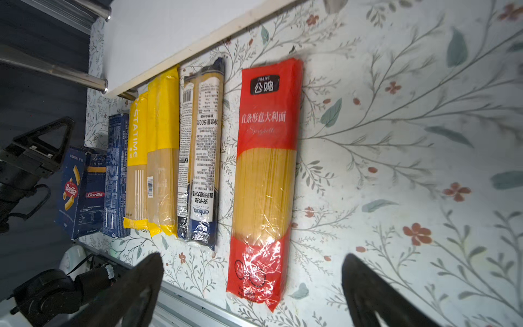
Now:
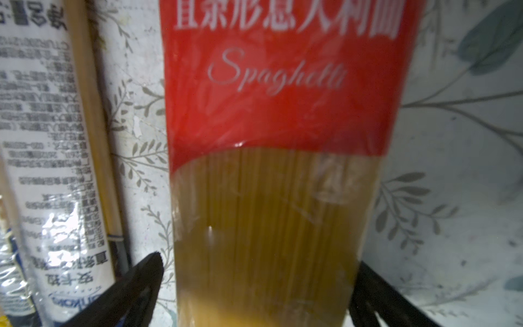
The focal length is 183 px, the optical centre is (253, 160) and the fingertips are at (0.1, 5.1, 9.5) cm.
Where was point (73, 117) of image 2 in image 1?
[214, 146]
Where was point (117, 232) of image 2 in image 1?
[217, 188]
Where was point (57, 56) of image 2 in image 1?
[214, 131]
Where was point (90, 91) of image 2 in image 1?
[218, 139]
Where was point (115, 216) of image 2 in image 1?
[217, 181]
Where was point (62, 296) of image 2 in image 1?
[197, 207]
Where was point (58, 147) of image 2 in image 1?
[209, 155]
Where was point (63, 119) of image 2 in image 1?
[212, 147]
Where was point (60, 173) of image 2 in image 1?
[207, 162]
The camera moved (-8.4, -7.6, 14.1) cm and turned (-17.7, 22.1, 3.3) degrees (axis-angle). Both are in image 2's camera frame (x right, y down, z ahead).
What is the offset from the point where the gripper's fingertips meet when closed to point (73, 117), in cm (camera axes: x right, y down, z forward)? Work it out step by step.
Match in image 1: (214, 146)
Lens distortion: small
Without the rotation = (214, 146) rotated by (17.7, -22.1, -3.3) degrees = (118, 82)
Disparity in x = 118 - 73 = 45 px
Pixels from centre = 118 - 253 = -135 px
Depth = (focal length · move right - pixels from centre · move ahead) / disparity = (183 · (-8.4) - (-135) · 14.1) / 45 = (-1537.2 - (-1903.5)) / 45 = 366.3 / 45 = 8.1 cm
Right of the camera = (x - centre x) · depth / focal length = (73 - 253) · 8.1 / 183 = -8.0 cm
Down from the camera = (y - centre y) · depth / focal length = (117 - 160) · 8.1 / 183 = -1.9 cm
Offset = (right, down, depth) - fingertips = (-8.0, -1.9, 8.1) - (0.1, 5.1, 9.5) = (-8.1, -7.0, -1.4) cm
Between the fingers? no
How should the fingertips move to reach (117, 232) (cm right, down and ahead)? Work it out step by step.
Match in image 1: (217, 188)
Lens distortion: small
Without the rotation = (217, 188) rotated by (17.7, -22.1, -3.3) degrees = (133, 135)
Disparity in y = 135 - 232 = -97 px
Pixels from centre = 135 - 160 = -25 px
Depth = (focal length · move down - pixels from centre · move ahead) / disparity = (183 · (-7.6) - (-25) · 14.1) / (-97) = (-1390.8 - (-352.5)) / (-97) = -1038.3 / (-97) = 10.7 cm
Right of the camera ≈ -8.0 cm
Down from the camera ≈ 3.9 cm
Offset = (right, down, depth) - fingertips = (-8.0, 3.9, 10.7) - (0.1, 5.1, 9.5) = (-8.1, -1.2, 1.2) cm
Between the fingers? no
